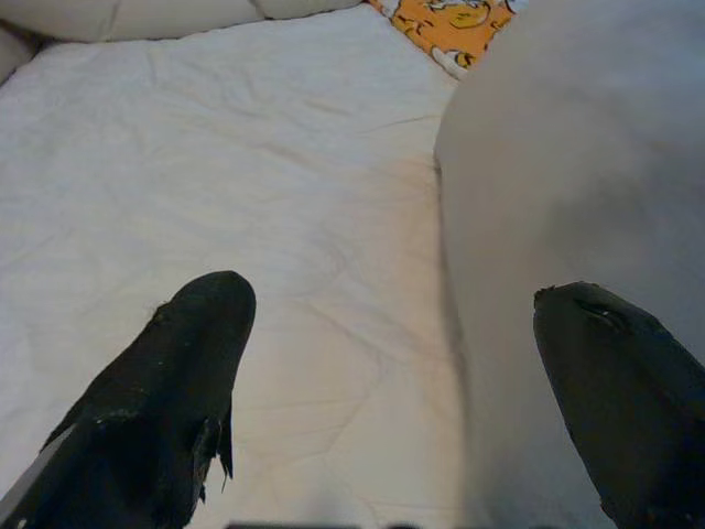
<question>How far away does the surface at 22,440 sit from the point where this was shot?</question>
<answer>28.9 cm</answer>
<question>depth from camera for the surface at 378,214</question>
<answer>43.6 cm</answer>
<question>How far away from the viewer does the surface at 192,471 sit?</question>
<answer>6.9 cm</answer>
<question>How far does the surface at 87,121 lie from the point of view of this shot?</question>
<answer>61.9 cm</answer>
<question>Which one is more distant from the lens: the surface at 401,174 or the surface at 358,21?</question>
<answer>the surface at 358,21</answer>
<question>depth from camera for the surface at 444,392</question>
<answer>29.5 cm</answer>
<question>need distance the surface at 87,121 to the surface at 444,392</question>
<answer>60.7 cm</answer>
